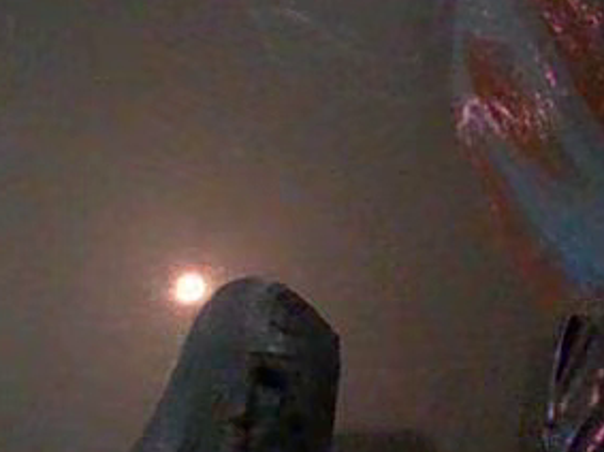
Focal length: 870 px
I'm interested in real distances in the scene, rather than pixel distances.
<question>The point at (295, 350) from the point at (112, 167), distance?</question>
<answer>7.5 cm</answer>
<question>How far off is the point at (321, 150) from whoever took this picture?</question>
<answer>14.4 cm</answer>
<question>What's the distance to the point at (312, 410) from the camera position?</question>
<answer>8.3 cm</answer>
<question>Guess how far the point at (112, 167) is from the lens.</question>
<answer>14.9 cm</answer>
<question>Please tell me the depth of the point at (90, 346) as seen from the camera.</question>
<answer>13.7 cm</answer>
